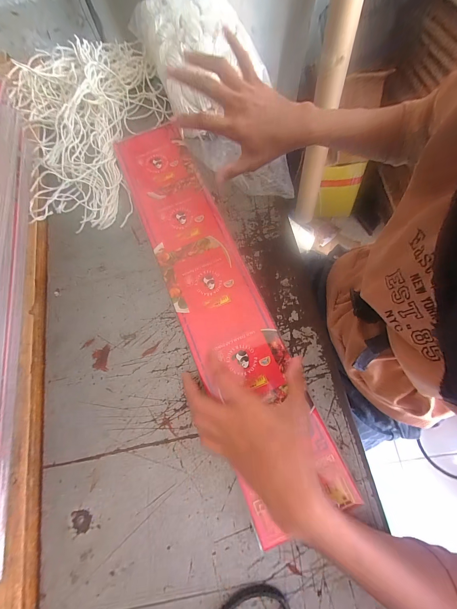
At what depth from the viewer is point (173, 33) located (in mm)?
379

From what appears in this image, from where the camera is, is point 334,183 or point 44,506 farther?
point 334,183

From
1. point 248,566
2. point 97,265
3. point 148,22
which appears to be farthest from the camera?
point 148,22

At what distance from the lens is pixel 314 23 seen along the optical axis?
29.08 inches

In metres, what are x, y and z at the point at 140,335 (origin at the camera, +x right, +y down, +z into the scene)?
(-0.112, 0.039, 0.319)

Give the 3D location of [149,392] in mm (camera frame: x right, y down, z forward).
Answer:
(-94, 105, 298)

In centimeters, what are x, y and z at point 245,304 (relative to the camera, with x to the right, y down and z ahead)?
(2.2, 0.0, 31.8)

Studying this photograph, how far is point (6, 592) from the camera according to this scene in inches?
9.51

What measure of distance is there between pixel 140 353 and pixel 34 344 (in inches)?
5.35

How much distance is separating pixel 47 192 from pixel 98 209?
0.099 metres

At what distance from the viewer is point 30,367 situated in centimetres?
30.4

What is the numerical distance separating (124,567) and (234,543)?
0.367ft

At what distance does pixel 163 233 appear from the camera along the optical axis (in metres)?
0.355

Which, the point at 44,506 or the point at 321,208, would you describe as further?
the point at 321,208

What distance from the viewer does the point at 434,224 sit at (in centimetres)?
23.9

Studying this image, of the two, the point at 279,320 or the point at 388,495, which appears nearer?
the point at 279,320

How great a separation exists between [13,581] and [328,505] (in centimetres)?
31.2

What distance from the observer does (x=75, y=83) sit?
0.425 meters

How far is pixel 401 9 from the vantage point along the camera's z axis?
28.06 inches

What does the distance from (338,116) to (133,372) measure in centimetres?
40.3

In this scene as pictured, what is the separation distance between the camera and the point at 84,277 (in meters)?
0.349

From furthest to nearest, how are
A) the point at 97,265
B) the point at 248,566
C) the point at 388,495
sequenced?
1. the point at 388,495
2. the point at 97,265
3. the point at 248,566

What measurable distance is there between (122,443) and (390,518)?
1222mm
